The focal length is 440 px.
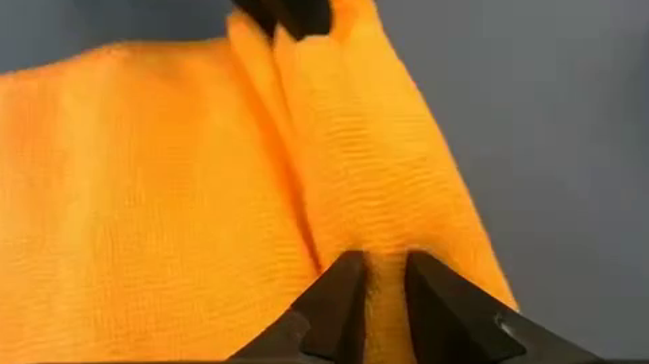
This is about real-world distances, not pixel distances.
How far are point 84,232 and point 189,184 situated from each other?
3.4cm

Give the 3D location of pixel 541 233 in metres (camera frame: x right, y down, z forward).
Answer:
(0.066, 0.016, 0.129)

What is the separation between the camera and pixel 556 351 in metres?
0.058

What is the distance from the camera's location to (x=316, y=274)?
0.402 ft

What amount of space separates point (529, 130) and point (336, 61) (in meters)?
0.069

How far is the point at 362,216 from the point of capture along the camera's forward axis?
0.115 meters

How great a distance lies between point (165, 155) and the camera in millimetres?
146

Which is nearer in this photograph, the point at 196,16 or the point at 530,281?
the point at 530,281

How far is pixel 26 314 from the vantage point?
0.128 metres

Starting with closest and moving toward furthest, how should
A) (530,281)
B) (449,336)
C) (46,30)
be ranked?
1. (449,336)
2. (530,281)
3. (46,30)

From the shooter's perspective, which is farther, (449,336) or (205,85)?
(205,85)

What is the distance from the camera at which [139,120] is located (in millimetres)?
151

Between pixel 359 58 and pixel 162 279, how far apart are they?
0.090 metres

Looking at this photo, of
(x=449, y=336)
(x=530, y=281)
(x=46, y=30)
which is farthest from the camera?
(x=46, y=30)

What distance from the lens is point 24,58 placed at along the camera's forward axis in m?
0.175

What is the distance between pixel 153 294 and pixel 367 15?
11.4cm

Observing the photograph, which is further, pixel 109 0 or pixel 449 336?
pixel 109 0

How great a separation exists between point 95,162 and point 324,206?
7.9 cm

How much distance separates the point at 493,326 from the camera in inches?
2.59

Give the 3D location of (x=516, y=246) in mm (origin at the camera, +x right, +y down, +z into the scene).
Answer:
(58, 19, 128)

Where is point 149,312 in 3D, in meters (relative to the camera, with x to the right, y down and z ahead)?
(-0.049, 0.037, 0.124)

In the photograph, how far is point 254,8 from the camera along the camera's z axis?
14.9cm

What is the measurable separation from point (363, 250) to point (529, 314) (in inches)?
2.04
